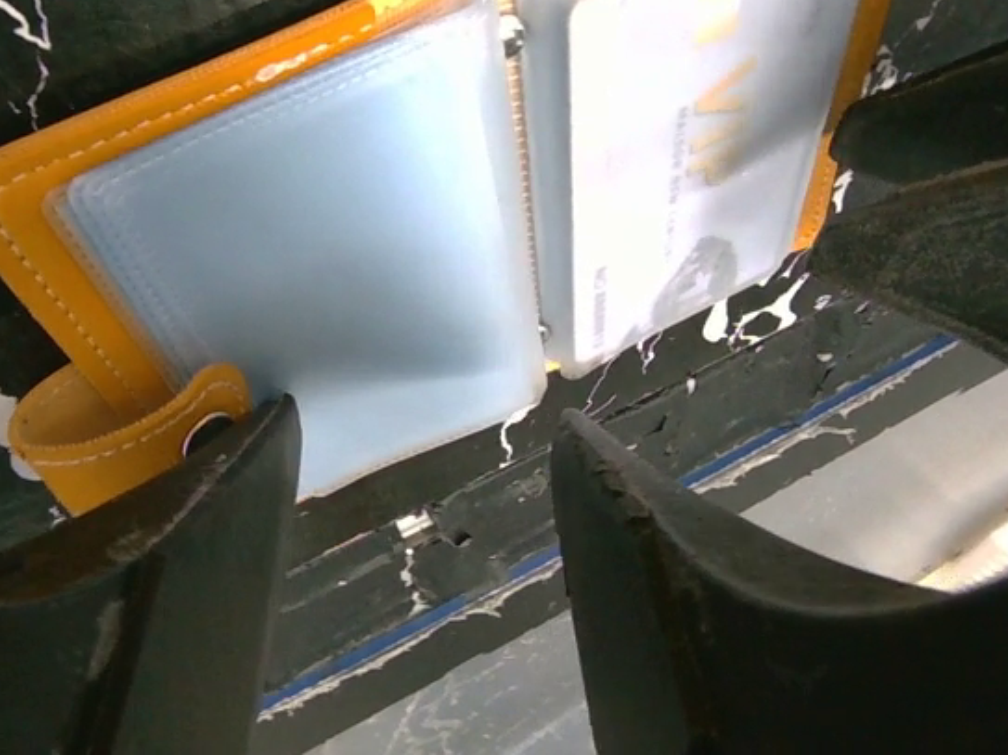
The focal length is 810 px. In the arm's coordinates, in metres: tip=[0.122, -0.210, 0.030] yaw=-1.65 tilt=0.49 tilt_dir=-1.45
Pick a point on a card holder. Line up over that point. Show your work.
Card holder: pixel (327, 225)
Going straight down, the gripper lands at: (405, 393)
Gap right in the picture ~ -0.012 m
Gap up in the picture ~ 0.044 m
Picture right, in the arm's axes = (cos(yaw), sin(yaw)) = (cos(-1.65), sin(-1.65)) = (-0.079, -0.997)
Picture up, in the arm's axes = (-sin(yaw), cos(yaw)) = (0.997, -0.079)
Move = gap right * picture right + gap up * picture up = -0.012 * (-0.079, -0.997) + 0.044 * (0.997, -0.079) = (0.045, 0.008) m
Target = tip + move = (0.122, -0.210) + (0.045, 0.008) = (0.167, -0.202) m
Length of the move = sqrt(0.045**2 + 0.008**2) = 0.046 m
Lined up before moving (within 0.02 m)? 0.046 >= 0.02, so no
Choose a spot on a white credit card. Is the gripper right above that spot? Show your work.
White credit card: pixel (710, 30)
Going straight down, the gripper lands at: (405, 393)
Gap right in the picture ~ 0.056 m
Gap up in the picture ~ 0.061 m
Picture right, in the arm's axes = (cos(yaw), sin(yaw)) = (cos(-1.65), sin(-1.65)) = (-0.079, -0.997)
Picture up, in the arm's axes = (-sin(yaw), cos(yaw)) = (0.997, -0.079)
Move = gap right * picture right + gap up * picture up = 0.056 * (-0.079, -0.997) + 0.061 * (0.997, -0.079) = (0.056, -0.061) m
Target = tip + move = (0.122, -0.210) + (0.056, -0.061) = (0.178, -0.271) m
Length of the move = sqrt(0.056**2 + (-0.061)**2) = 0.083 m
Lined up (within 0.02 m)? 0.083 >= 0.02, so no
